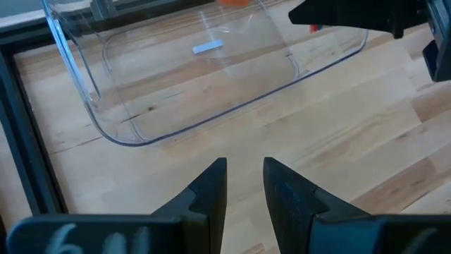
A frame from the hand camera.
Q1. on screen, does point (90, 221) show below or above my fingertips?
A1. below

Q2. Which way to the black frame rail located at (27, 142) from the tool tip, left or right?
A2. left

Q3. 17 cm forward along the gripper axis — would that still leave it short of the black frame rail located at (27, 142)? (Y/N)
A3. N

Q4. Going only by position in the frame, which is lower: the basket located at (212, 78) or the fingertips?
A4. the fingertips

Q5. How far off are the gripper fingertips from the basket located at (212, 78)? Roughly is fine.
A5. 20 cm

